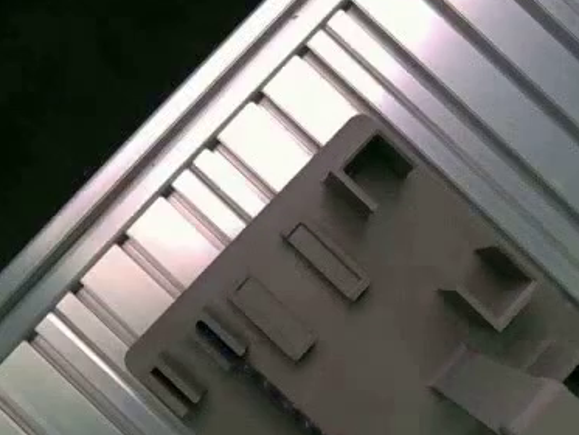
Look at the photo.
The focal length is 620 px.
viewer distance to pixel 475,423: 35.9 cm.
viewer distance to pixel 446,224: 36.7 cm.
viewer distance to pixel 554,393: 22.7 cm.
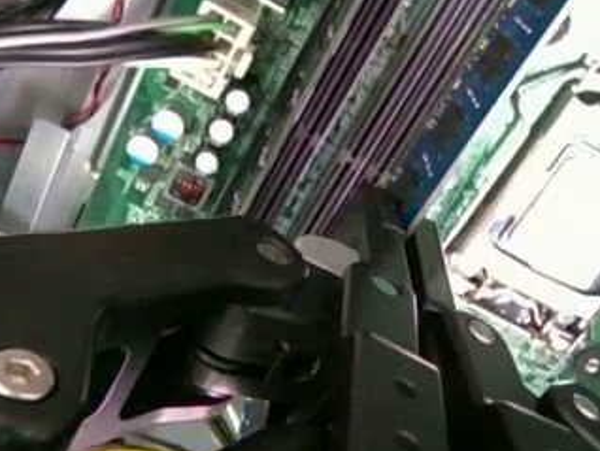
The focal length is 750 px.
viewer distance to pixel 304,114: 18.7 cm.
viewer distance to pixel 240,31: 16.4 cm.
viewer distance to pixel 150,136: 19.2 cm.
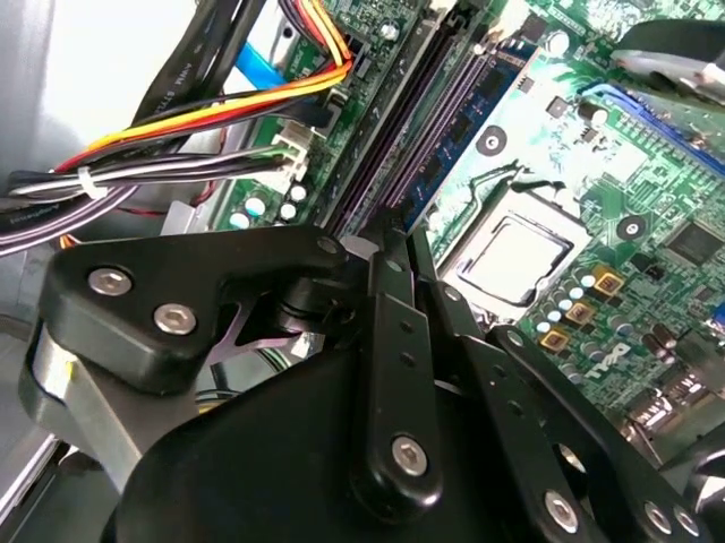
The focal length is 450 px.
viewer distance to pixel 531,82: 16.0 cm.
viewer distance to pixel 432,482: 6.3 cm.
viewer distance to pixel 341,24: 14.9 cm.
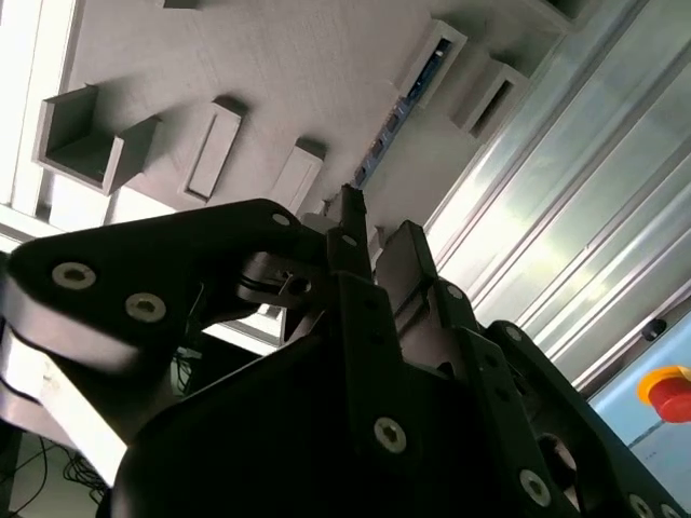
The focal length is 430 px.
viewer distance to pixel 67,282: 6.9 cm.
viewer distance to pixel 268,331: 31.3 cm.
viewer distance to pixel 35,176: 25.5 cm.
